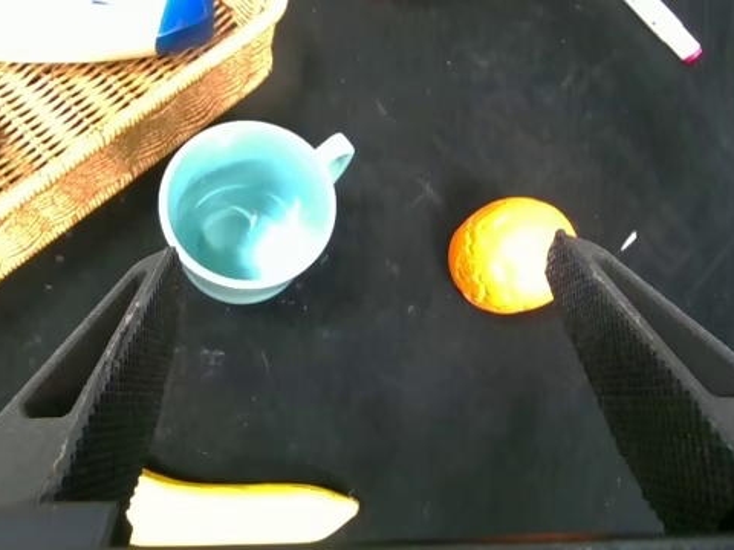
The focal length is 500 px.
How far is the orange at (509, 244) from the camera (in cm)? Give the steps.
True span ≈ 7.1 cm
Edges: (487, 310), (526, 198)
Apparent span = √((526 - 487)² + (310 - 198)²) = 119 px
Depth = focal length × true span / apparent span = 500 × 7.1 / 119 = 29.8 cm
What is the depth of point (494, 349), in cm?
33.6
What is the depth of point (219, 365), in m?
0.296
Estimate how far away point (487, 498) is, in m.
0.313
